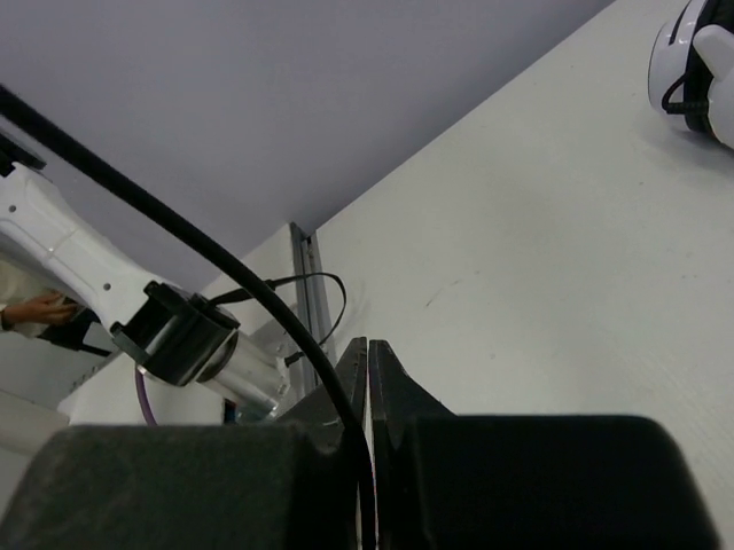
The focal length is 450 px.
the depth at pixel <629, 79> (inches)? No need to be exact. 18 in
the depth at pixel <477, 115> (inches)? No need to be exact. 23 in
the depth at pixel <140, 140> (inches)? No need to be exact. 23 in
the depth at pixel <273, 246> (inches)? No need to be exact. 27 in
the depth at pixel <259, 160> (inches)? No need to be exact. 25 in
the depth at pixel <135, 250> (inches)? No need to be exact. 27 in
